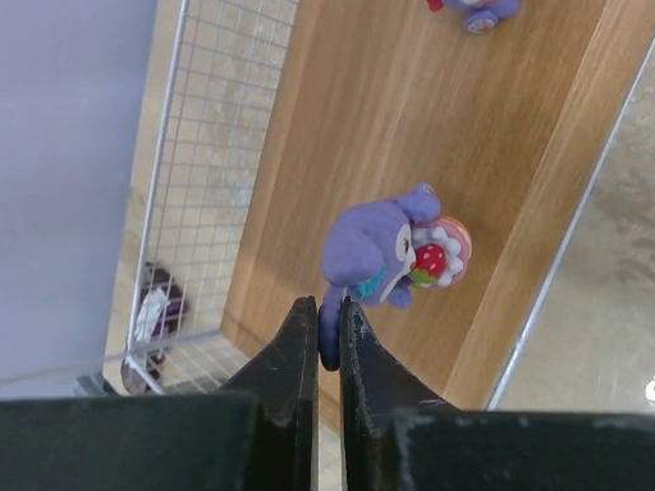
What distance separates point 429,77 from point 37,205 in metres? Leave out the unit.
0.370
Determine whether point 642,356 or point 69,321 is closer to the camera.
point 642,356
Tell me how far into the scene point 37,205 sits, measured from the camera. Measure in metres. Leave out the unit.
0.446
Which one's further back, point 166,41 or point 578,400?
point 166,41
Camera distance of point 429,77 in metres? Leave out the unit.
0.245
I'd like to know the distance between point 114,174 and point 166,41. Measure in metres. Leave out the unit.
0.140
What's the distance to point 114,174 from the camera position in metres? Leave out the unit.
0.479
